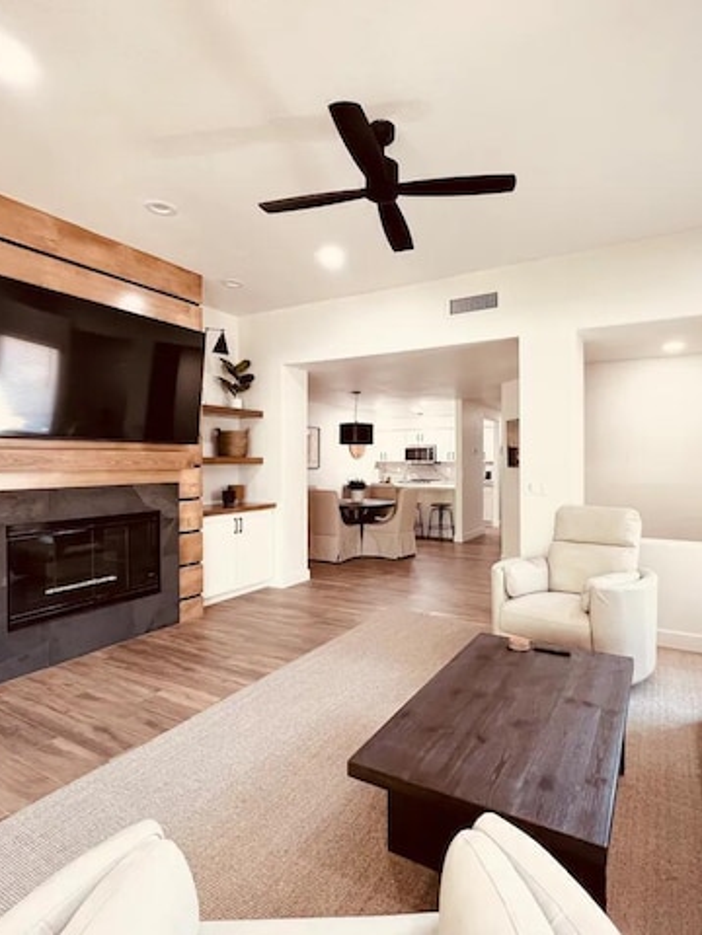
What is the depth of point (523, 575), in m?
3.381
